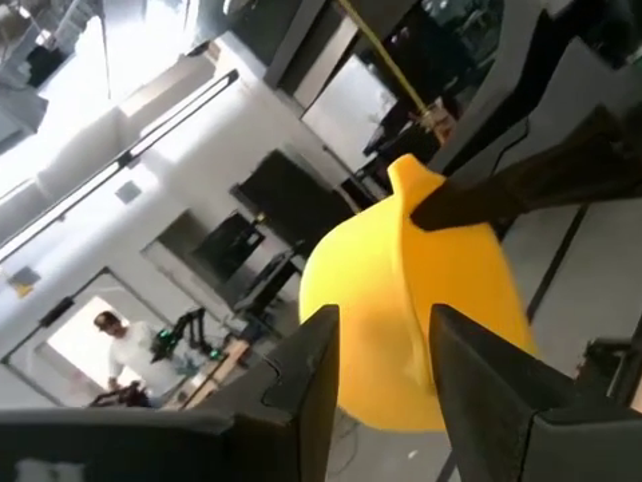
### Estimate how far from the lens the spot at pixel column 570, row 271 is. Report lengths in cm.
Approximately 235.1 cm.

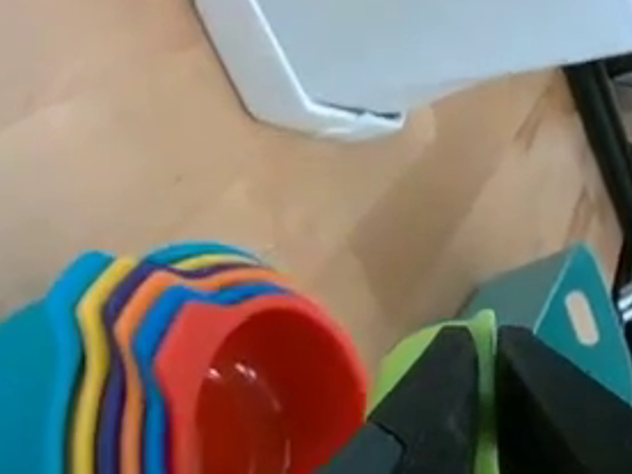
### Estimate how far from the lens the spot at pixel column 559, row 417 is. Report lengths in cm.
Approximately 7.3 cm.

